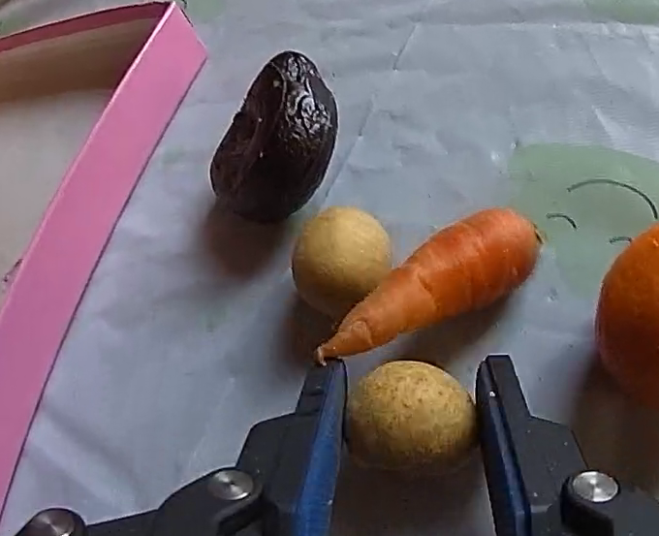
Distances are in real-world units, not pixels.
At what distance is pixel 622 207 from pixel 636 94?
40 mm

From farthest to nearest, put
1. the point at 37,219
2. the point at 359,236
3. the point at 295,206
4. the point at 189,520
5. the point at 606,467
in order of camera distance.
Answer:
the point at 37,219, the point at 295,206, the point at 359,236, the point at 606,467, the point at 189,520

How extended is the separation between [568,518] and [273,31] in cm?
21.3

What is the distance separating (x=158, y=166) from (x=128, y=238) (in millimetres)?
31

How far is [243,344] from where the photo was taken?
0.162 meters

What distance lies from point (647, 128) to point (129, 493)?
17.6cm

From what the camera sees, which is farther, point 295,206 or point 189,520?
point 295,206

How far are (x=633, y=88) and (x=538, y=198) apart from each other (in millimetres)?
48

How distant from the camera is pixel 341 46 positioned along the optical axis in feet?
0.686

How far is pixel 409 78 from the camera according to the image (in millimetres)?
188

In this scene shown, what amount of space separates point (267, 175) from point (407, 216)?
0.040 metres

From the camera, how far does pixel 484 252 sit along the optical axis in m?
0.128

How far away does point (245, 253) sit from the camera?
0.584 ft

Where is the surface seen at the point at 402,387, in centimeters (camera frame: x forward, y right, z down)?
(11.0, 1.3, 2.3)

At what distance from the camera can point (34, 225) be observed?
0.223 meters

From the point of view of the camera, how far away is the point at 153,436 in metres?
0.158

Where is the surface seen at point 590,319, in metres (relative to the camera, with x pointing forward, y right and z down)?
(0.129, 0.060, 0.013)

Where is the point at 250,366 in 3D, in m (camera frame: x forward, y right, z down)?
(0.158, -0.021, 0.027)

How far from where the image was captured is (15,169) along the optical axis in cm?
25.1

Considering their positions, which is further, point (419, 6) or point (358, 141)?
point (419, 6)

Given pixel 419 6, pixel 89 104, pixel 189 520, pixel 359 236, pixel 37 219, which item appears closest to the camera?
pixel 189 520

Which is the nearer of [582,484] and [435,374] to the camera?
[582,484]

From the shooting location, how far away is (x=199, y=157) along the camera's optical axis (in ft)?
0.684
